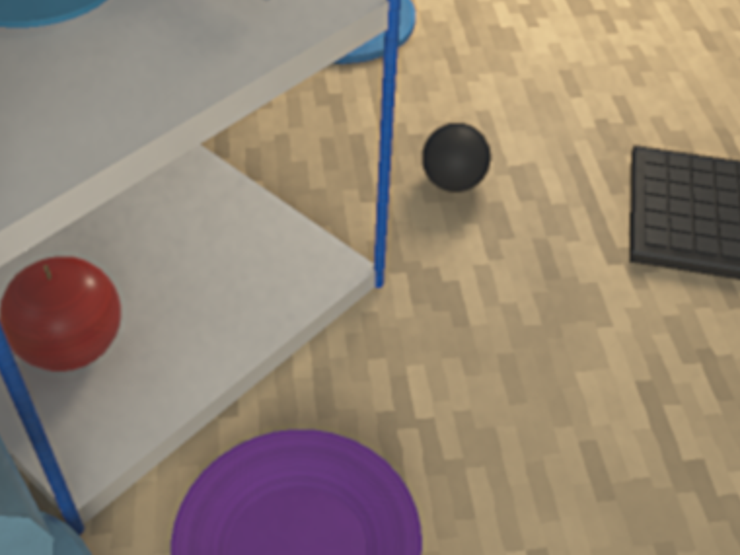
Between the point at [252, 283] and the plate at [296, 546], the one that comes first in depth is the plate at [296, 546].
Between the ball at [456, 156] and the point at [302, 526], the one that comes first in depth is the point at [302, 526].
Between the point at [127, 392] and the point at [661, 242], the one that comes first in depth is the point at [127, 392].
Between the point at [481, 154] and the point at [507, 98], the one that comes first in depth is the point at [481, 154].
